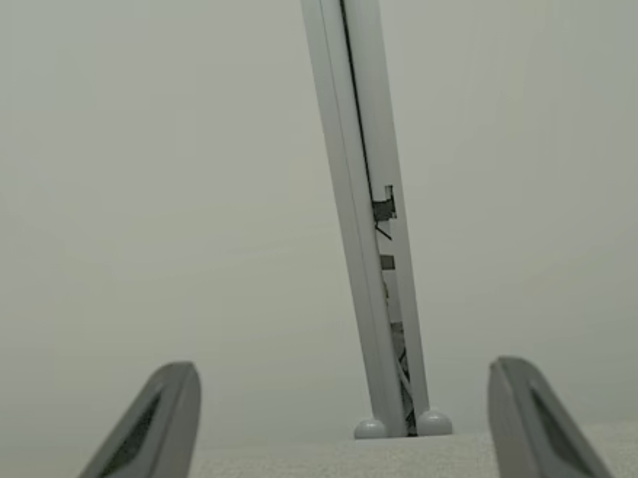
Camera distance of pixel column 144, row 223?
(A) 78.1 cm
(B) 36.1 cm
(A) 78.1 cm

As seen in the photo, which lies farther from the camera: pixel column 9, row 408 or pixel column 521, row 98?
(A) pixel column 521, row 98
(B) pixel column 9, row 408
(B) pixel column 9, row 408

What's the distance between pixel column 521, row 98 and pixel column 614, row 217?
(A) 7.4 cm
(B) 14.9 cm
(B) 14.9 cm

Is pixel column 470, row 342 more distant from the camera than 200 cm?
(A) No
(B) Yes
(A) No

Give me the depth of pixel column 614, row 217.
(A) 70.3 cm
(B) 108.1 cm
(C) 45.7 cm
(A) 70.3 cm

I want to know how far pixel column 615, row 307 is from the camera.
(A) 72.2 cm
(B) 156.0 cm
(A) 72.2 cm

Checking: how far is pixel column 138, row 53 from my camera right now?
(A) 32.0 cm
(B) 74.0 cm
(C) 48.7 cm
(B) 74.0 cm

